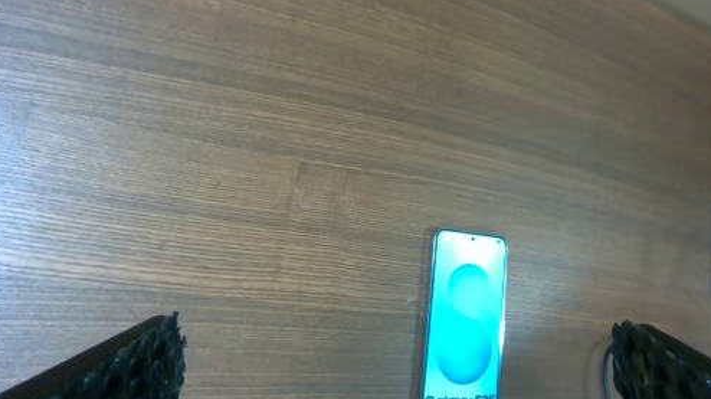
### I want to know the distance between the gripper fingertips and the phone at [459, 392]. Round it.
Right now, the phone at [459, 392] is 30 cm from the gripper tips.

